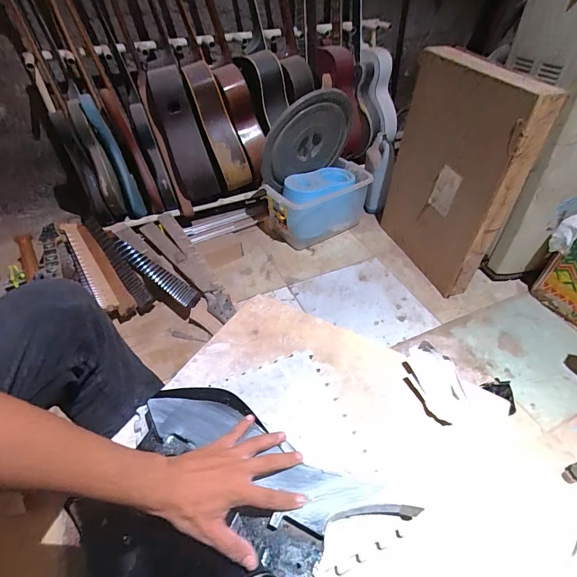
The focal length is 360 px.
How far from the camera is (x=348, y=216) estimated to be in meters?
1.503

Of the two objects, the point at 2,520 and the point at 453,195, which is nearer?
the point at 2,520

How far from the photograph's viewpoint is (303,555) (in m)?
0.415

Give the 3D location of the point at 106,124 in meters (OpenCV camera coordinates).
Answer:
(-0.684, -0.616, 1.334)

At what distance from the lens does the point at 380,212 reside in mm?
1635

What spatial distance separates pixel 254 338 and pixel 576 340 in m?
1.086

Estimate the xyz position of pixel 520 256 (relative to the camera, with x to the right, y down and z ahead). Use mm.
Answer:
(805, -112, 1234)

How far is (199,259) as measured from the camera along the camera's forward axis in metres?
1.301

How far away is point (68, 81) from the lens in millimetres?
1287

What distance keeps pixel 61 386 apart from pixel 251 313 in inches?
13.76

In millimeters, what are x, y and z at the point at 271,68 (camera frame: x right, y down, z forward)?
(-67, -885, 1426)

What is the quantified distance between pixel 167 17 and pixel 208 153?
539mm

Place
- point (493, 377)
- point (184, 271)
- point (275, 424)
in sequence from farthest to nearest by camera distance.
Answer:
point (184, 271)
point (493, 377)
point (275, 424)

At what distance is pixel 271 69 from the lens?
142.8 centimetres

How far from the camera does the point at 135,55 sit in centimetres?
133.9

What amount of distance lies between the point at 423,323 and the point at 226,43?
1347mm

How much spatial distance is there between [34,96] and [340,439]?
5.272 feet

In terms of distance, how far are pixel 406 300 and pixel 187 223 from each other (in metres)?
0.987

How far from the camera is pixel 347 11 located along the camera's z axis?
1.455 m

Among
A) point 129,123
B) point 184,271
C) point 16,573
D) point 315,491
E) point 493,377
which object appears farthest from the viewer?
point 129,123

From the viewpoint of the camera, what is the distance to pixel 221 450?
0.438 m

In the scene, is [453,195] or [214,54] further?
[214,54]

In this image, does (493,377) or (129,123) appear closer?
(493,377)
